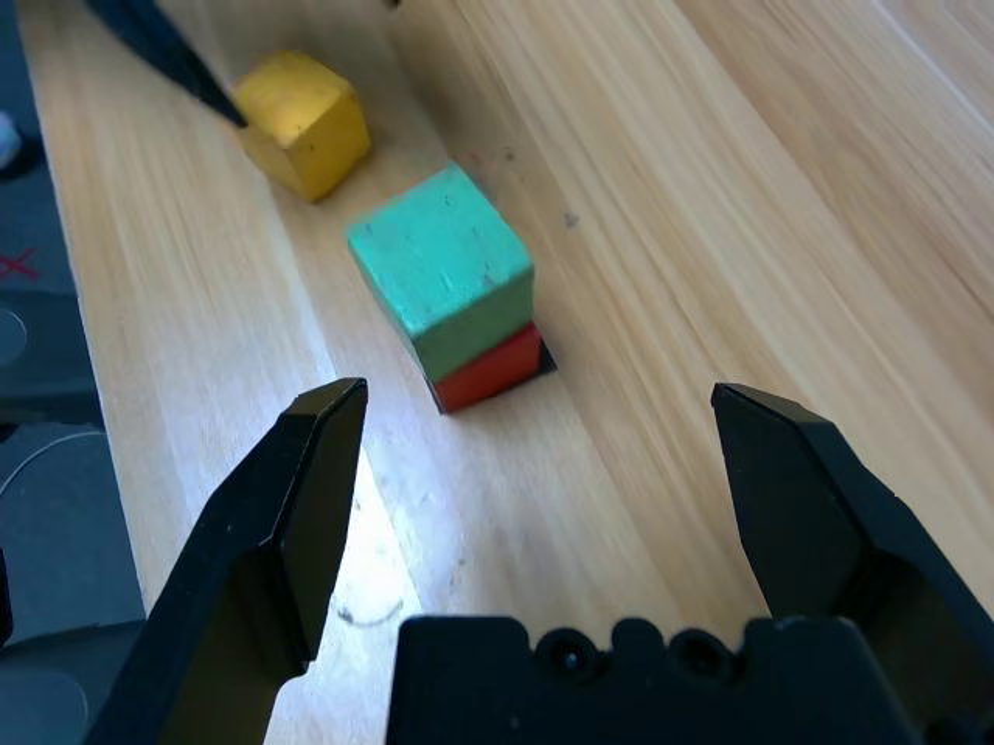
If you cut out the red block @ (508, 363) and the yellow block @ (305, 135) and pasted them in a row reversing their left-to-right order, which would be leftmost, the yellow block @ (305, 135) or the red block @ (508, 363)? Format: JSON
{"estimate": "the red block"}
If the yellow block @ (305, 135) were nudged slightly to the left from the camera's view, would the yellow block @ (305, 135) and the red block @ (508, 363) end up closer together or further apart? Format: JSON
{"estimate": "further apart"}
